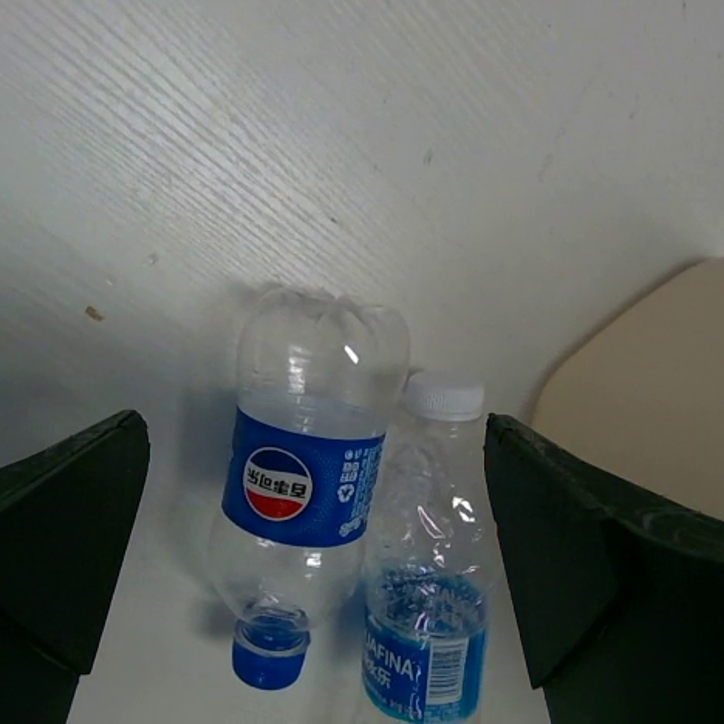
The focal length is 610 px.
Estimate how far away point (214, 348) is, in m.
0.242
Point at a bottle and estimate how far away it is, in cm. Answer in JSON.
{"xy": [321, 359], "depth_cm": 26.1}
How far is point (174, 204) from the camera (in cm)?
22.4
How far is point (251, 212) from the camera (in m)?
0.236
